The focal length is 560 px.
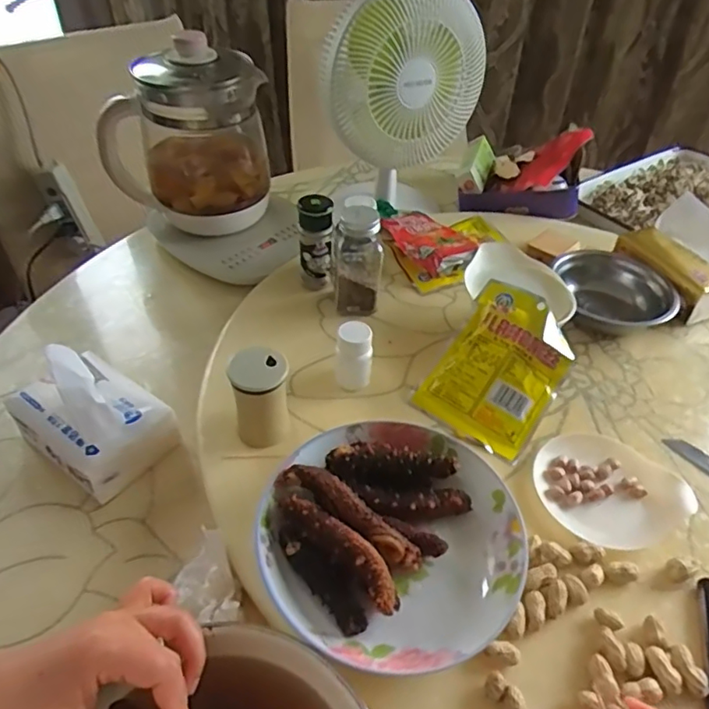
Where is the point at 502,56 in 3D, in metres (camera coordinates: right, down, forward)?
(0.368, -0.743, 1.392)

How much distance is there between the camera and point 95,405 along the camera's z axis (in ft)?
1.56

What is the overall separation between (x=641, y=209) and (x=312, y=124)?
31.70 inches

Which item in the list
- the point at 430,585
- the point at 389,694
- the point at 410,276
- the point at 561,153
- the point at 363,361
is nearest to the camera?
the point at 389,694

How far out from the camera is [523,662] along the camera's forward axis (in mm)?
385

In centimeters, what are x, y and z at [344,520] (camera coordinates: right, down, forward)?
(-0.7, 12.1, 40.7)

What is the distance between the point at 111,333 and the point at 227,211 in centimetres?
20.4

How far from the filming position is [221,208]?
2.290 feet

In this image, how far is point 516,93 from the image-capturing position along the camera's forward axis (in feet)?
4.86

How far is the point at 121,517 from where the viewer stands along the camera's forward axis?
1.607 ft

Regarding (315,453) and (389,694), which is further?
(315,453)

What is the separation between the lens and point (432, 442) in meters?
0.47

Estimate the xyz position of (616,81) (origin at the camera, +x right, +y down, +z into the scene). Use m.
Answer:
(0.649, -0.676, 1.382)

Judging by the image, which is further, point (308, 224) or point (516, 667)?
point (308, 224)

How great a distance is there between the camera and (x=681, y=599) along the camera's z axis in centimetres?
41.8

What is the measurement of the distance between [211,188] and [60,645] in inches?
21.08

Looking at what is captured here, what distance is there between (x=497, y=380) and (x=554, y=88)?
1.22 m

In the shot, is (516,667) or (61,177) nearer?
(516,667)

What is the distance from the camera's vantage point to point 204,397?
0.56 metres

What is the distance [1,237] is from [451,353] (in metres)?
0.78

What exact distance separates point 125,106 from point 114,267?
0.20 m

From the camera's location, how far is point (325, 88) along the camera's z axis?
646 mm

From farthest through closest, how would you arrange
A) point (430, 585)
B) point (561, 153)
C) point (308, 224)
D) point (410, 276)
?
1. point (561, 153)
2. point (410, 276)
3. point (308, 224)
4. point (430, 585)
